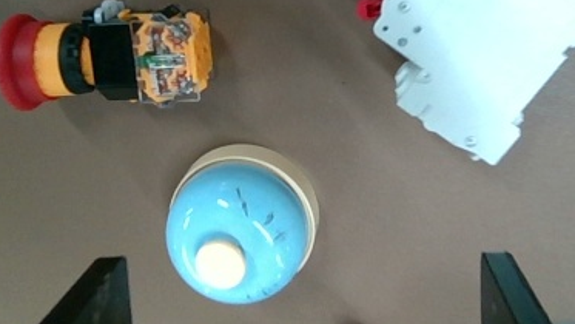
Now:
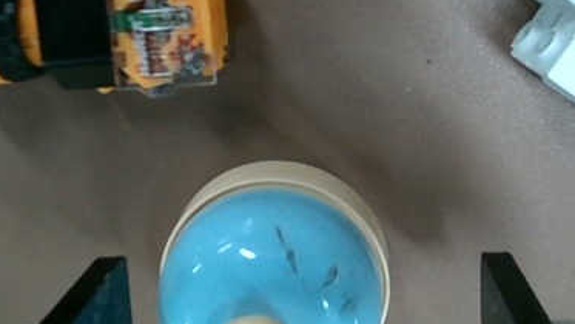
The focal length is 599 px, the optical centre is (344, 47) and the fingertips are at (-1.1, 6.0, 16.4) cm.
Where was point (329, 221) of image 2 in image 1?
[270, 184]
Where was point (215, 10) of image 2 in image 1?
[201, 52]
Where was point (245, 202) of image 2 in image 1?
[219, 172]
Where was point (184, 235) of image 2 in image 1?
[183, 190]
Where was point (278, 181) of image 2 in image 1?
[240, 158]
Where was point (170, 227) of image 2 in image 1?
[176, 184]
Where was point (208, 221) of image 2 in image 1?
[197, 182]
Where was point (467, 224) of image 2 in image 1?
[368, 189]
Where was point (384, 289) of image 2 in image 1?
[310, 228]
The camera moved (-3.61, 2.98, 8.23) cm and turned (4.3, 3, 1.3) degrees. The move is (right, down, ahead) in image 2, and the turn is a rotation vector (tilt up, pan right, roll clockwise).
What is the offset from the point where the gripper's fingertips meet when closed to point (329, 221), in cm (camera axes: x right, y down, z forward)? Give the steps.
Match in image 1: (270, 184)
Lens distortion: small
Without the rotation = (270, 184) rotated by (-4.3, -3, -1.3) degrees = (240, 236)
Disparity in x = 240 - 329 = -89 px
Pixels from centre = 240 - 344 = -104 px
Depth = (focal length × move right - pixels from centre × move ahead) / disparity = (599 × (-3.61) - (-104) × 8.23) / (-89) = (-2162.39 - (-855.92)) / (-89) = -1306.47 / (-89) = 14.7 cm
Right of the camera = (x - centre x) × depth / focal length = (329 - 344) × 14.7 / 599 = -0.4 cm
Down from the camera = (y - centre y) × depth / focal length = (221 - 47) × 14.7 / 599 = 4.3 cm
Offset = (right, down, depth) - fingertips = (-0.4, 4.3, 14.7) - (-1.1, 6.0, 16.4) = (0.7, -1.7, -1.7) cm
Between the fingers? no
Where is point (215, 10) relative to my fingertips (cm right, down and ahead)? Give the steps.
Match in image 1: (201, 52)
Lens distortion: small
Without the rotation = (201, 52) rotated by (-4.3, -3, -1.3) degrees = (167, 101)
Disparity in y = 101 - 10 = 91 px
Pixels from centre = 101 - 47 = 54 px
Depth = (focal length × move down - pixels from centre × move ahead) / disparity = (599 × 2.98 - 54 × 8.23) / 91 = (1785.02 - 444.42) / 91 = 1340.6 / 91 = 14.7 cm
Right of the camera = (x - centre x) × depth / focal length = (215 - 344) × 14.7 / 599 = -3.2 cm
Down from the camera = (y - centre y) × depth / focal length = (10 - 47) × 14.7 / 599 = -0.9 cm
Offset = (right, down, depth) - fingertips = (-3.2, -0.9, 14.7) - (-1.1, 6.0, 16.4) = (-2.1, -6.9, -1.7) cm
Between the fingers? no
